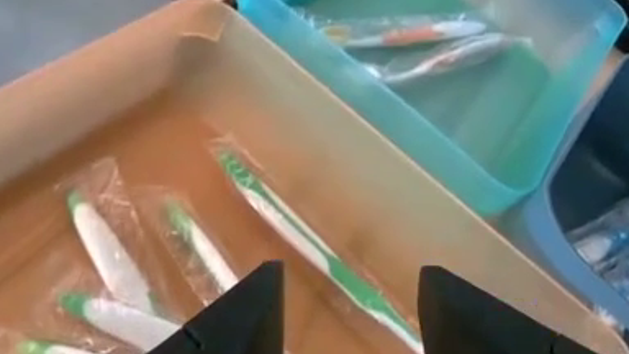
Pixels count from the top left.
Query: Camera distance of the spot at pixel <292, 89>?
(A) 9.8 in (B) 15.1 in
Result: (A) 9.8 in
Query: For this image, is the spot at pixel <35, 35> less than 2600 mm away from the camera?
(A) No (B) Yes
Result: (B) Yes
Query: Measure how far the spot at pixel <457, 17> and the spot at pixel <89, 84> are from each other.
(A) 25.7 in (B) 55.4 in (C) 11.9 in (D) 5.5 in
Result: (C) 11.9 in
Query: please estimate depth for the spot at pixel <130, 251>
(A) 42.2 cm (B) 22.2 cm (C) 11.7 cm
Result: (B) 22.2 cm
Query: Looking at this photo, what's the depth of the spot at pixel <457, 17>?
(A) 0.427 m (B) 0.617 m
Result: (A) 0.427 m
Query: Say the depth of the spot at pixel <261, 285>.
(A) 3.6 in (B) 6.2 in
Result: (A) 3.6 in
